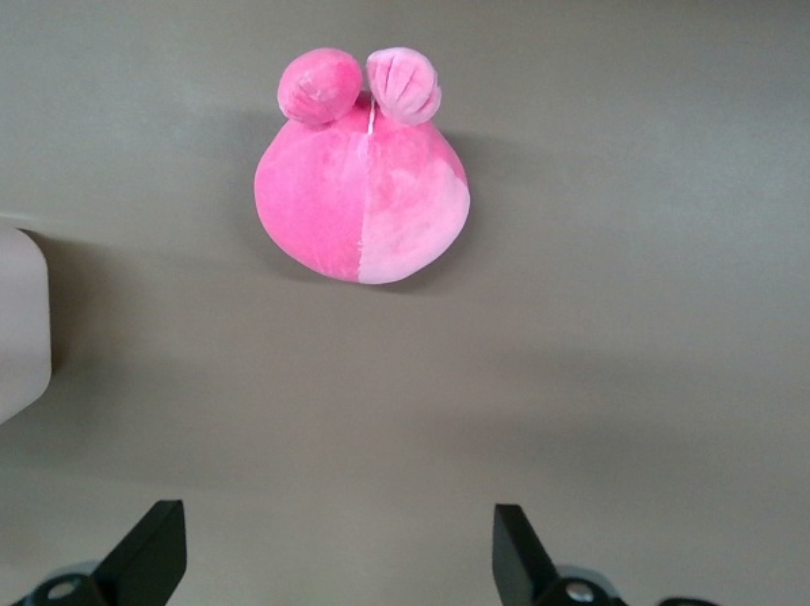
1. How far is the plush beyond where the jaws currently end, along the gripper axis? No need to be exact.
Close to 9 inches.
